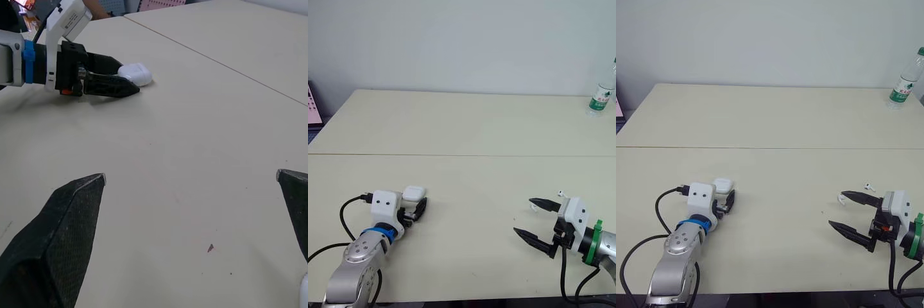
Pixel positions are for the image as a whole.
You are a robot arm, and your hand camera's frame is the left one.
For a 0.02 m opening, is the case at pixel (135, 73) narrow enough?
[a] Yes
[b] No
Answer: [b] No
depth of the case at pixel (135, 73)
[a] 0.351 m
[b] 0.533 m
Answer: [a] 0.351 m
